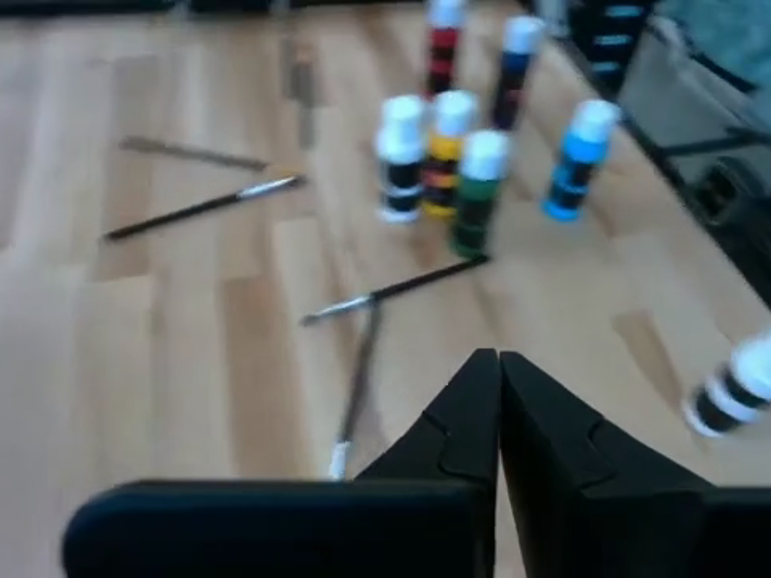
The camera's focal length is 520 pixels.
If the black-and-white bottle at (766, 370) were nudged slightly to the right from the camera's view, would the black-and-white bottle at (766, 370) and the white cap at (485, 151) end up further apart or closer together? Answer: further apart
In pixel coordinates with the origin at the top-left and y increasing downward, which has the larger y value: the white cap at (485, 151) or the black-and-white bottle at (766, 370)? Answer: the black-and-white bottle
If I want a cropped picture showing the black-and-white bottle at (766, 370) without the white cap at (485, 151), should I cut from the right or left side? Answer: left
